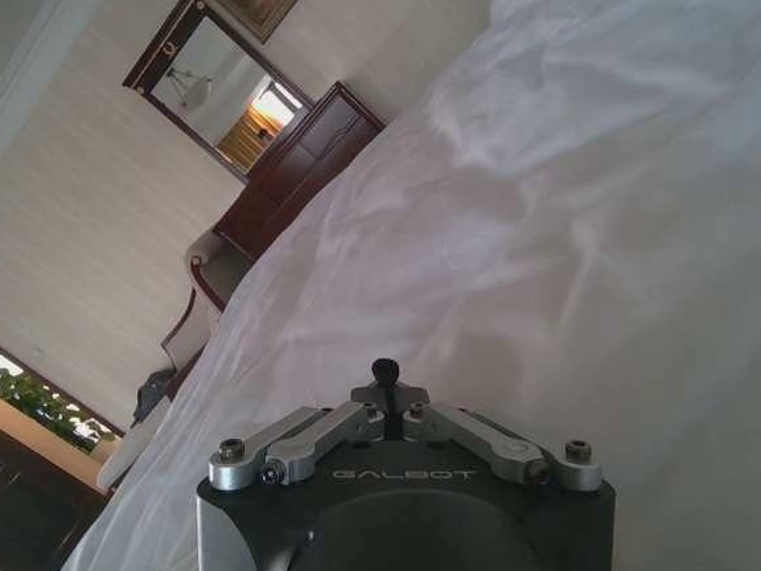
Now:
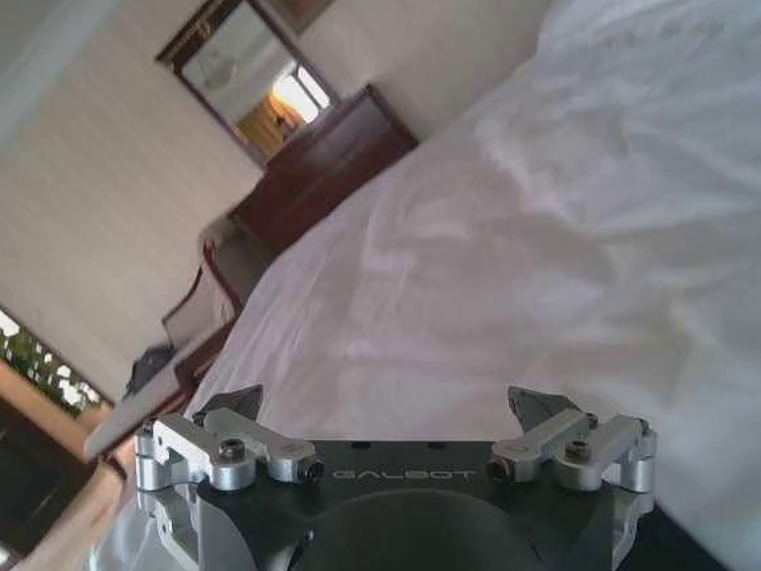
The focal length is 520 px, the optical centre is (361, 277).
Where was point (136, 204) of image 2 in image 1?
[122, 231]
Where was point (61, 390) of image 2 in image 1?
[72, 426]
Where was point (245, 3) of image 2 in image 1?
[207, 17]
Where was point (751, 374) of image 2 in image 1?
[636, 279]
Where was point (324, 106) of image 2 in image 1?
[298, 111]
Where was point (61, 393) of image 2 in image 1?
[72, 429]
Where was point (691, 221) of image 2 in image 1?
[597, 136]
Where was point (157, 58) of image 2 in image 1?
[124, 83]
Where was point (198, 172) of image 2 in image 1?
[180, 192]
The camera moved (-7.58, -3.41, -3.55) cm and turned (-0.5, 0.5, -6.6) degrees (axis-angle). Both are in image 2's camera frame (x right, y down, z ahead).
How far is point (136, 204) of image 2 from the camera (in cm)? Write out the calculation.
Match in image 1: (122, 231)
Lens distortion: small
Without the rotation = (122, 231) rotated by (0.5, -0.5, 6.6) degrees = (123, 199)
Shift in x = 123 - 136 = -13 px
Pixels from centre = 123 - 361 = -238 px
Depth = (focal length * move right - pixels from centre * move ahead) / shift = (520 * (-7.58) - (-238) * (-3.55)) / (-13) = (-3941.6 - 844.9) / (-13) = -4786.5 / (-13) = 368.2 cm
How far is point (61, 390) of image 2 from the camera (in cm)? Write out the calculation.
Match in image 1: (72, 426)
Lens distortion: small
Without the rotation = (72, 426) rotated by (0.5, -0.5, 6.6) degrees = (52, 387)
Shift in x = 52 - 61 = -9 px, too small to triangulate
Estimated depth ≈ 510.4 cm
